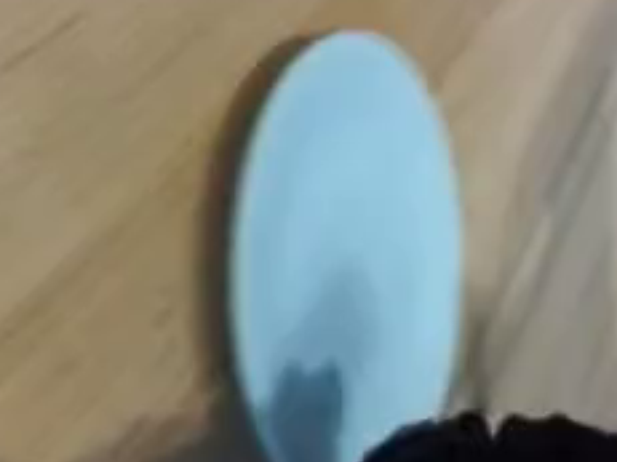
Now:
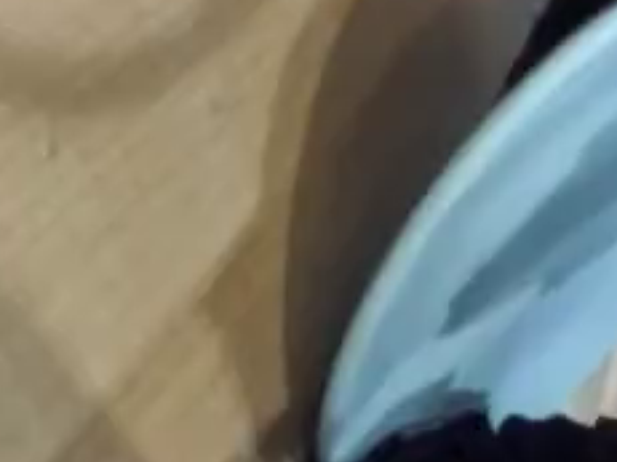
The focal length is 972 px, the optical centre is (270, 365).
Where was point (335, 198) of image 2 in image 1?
[183, 223]
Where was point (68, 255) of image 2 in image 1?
out of view
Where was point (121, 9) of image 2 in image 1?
out of view
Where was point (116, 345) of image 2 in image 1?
out of view
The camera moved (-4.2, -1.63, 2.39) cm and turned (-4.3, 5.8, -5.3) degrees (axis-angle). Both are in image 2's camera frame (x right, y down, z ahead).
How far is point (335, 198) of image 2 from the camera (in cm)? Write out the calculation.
Same point in image 1: (183, 223)
Lens distortion: small
Corrected for the turn = (183, 223) rotated by (4.3, -5.8, 5.3) degrees = (98, 133)
Parallax in x = 98 − 335 = -237 px
Pixels from centre = 98 − 270 = -172 px
Depth = (focal length × move right − pixels from centre × move ahead) / parallax = (972 × (-4.2) − (-172) × 2.39) / (-237) = (-4082.4 − (-411.08)) / (-237) = -3671.32 / (-237) = 15.5 cm
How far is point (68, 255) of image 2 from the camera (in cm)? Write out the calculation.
Same point in image 1: out of view, so can't triangulate
Depth by eye ≈ 9.8 cm
